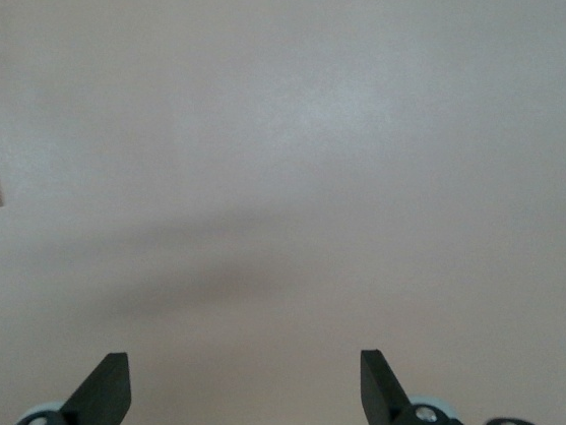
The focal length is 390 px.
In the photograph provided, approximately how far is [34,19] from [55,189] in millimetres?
255

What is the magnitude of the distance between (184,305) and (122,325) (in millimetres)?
111

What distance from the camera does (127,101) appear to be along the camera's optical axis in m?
0.592

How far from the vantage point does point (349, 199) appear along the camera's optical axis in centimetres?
62.2

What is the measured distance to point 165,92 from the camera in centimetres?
59.2

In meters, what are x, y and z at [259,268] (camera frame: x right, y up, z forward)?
(-0.038, -0.091, 0.636)

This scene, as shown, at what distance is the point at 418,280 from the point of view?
0.644m

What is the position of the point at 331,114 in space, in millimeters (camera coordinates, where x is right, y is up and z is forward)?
(74, 150, 603)

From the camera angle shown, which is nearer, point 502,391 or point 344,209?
point 344,209

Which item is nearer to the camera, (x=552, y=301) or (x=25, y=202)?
(x=25, y=202)

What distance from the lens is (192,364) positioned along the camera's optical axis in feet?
2.158

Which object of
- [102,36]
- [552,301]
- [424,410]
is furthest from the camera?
[552,301]

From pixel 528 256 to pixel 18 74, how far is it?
85.0cm

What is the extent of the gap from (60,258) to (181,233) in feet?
0.668

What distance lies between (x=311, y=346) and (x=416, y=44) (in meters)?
0.503

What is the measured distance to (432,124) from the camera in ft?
1.995

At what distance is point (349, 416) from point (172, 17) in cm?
70.6

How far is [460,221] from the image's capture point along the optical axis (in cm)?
63.1

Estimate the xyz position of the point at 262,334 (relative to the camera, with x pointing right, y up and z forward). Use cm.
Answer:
(-3.4, -20.2, 65.2)

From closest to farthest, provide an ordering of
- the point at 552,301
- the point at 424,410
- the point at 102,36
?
the point at 424,410
the point at 102,36
the point at 552,301

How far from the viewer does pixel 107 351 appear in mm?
650

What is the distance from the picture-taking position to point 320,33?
58.5cm

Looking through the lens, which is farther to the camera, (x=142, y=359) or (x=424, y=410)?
(x=142, y=359)
